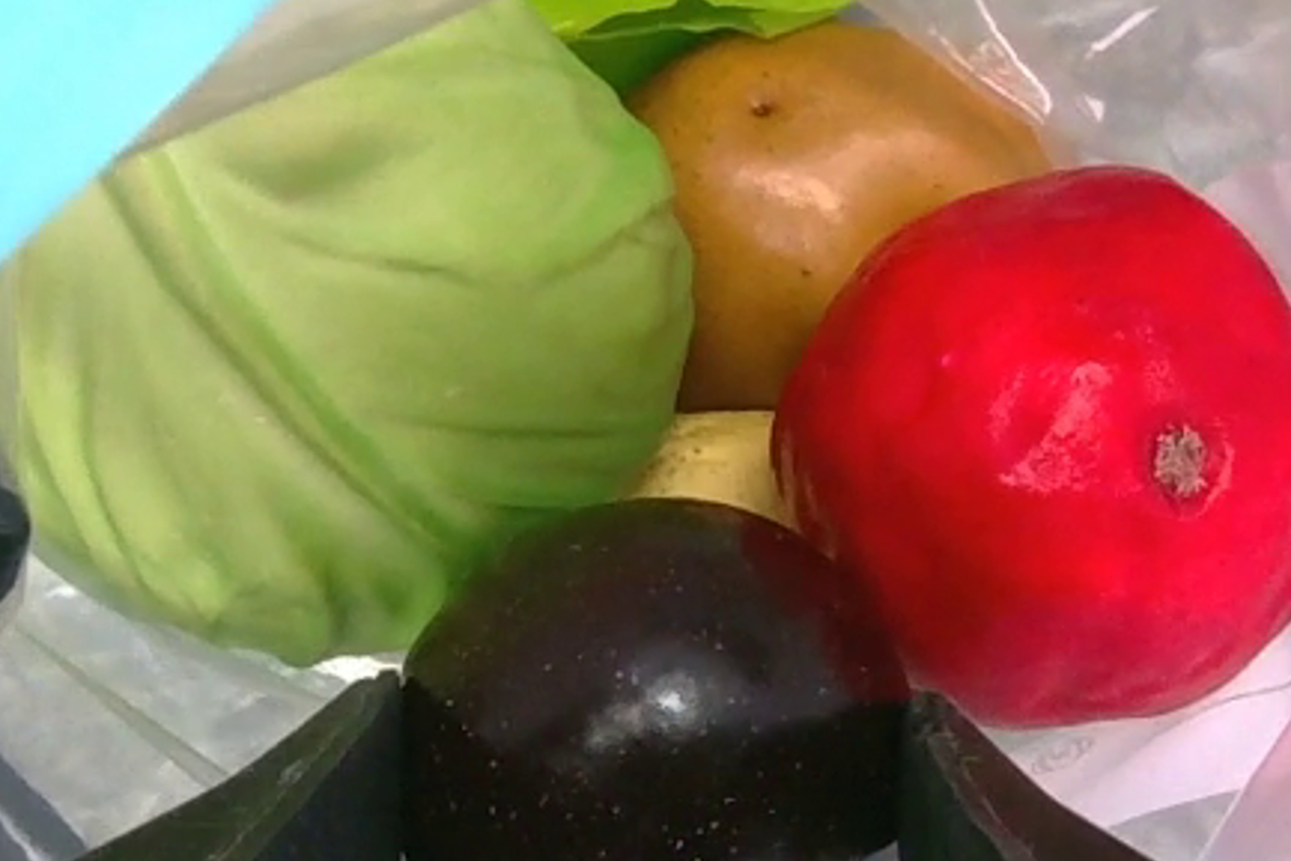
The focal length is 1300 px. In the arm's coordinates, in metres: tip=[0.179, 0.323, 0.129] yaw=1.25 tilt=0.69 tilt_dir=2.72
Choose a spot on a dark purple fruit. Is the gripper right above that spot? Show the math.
Dark purple fruit: pixel (651, 740)
Going straight down, the gripper lands at: (656, 713)
Gap right in the image ≈ -0.001 m
Gap up in the image ≈ 0.004 m
Image right, in the arm's axes = (cos(yaw), sin(yaw)) = (cos(1.25), sin(1.25)) = (0.315, 0.949)
Image up, in the arm's axes = (-sin(yaw), cos(yaw)) = (-0.949, 0.315)
Move = gap right × image right + gap up × image up = -0.001 × (0.315, 0.949) + 0.004 × (-0.949, 0.315) = (-0.004, 0.000) m
Target = tip + move = (0.179, 0.323) + (-0.004, 0.000) = (0.175, 0.323) m
Distance to move = √((-0.004)² + 0.000²) = 0.004 m
Lined up (within 0.02 m)? 0.004 < 0.02, so yes
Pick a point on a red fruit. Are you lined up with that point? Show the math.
Red fruit: pixel (1062, 439)
Going straight down, the gripper lands at: (656, 713)
Gap right in the image ≈ 0.044 m
Gap up in the image ≈ 0.032 m
Image right, in the arm's axes = (cos(yaw), sin(yaw)) = (cos(1.25), sin(1.25)) = (0.315, 0.949)
Image up, in the arm's axes = (-sin(yaw), cos(yaw)) = (-0.949, 0.315)
Move = gap right × image right + gap up × image up = 0.044 × (0.315, 0.949) + 0.032 × (-0.949, 0.315) = (-0.017, 0.052) m
Target = tip + move = (0.179, 0.323) + (-0.017, 0.052) = (0.162, 0.375) m
Distance to move = √((-0.017)² + 0.052²) = 0.055 m
Lined up (within 0.02 m)? 0.055 ≥ 0.02, so no
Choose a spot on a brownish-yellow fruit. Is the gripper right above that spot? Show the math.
Brownish-yellow fruit: pixel (821, 141)
Going straight down, the gripper lands at: (656, 713)
Gap right in the image ≈ 0.027 m
Gap up in the image ≈ 0.070 m
Image right, in the arm's axes = (cos(yaw), sin(yaw)) = (cos(1.25), sin(1.25)) = (0.315, 0.949)
Image up, in the arm's axes = (-sin(yaw), cos(yaw)) = (-0.949, 0.315)
Move = gap right × image right + gap up × image up = 0.027 × (0.315, 0.949) + 0.070 × (-0.949, 0.315) = (-0.058, 0.048) m
Target = tip + move = (0.179, 0.323) + (-0.058, 0.048) = (0.121, 0.371) m
Distance to move = √((-0.058)² + 0.048²) = 0.075 m
Lined up (within 0.02 m)? 0.075 ≥ 0.02, so no
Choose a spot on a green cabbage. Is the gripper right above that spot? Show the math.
Green cabbage: pixel (344, 350)
Going straight down, the gripper lands at: (656, 713)
Gap right in the image ≈ -0.034 m
Gap up in the image ≈ 0.041 m
Image right, in the arm's axes = (cos(yaw), sin(yaw)) = (cos(1.25), sin(1.25)) = (0.315, 0.949)
Image up, in the arm's axes = (-sin(yaw), cos(yaw)) = (-0.949, 0.315)
Move = gap right × image right + gap up × image up = -0.034 × (0.315, 0.949) + 0.041 × (-0.949, 0.315) = (-0.050, -0.019) m
Target = tip + move = (0.179, 0.323) + (-0.050, -0.019) = (0.129, 0.304) m
Distance to move = √((-0.050)² + (-0.019)²) = 0.053 m
Lined up (within 0.02 m)? 0.053 ≥ 0.02, so no
